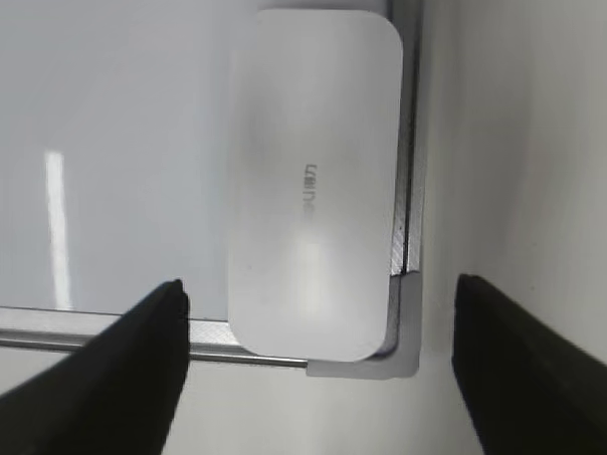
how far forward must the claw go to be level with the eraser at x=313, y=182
About 7.9 cm.
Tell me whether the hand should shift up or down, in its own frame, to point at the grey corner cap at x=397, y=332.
Move down.
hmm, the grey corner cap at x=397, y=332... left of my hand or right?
right
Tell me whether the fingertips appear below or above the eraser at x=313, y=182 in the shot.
In the shot, the fingertips are below the eraser at x=313, y=182.
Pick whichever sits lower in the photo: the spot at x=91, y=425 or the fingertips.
In the photo, the spot at x=91, y=425 appears lower than the fingertips.
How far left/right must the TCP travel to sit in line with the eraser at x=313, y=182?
Roughly 0.1 cm left.
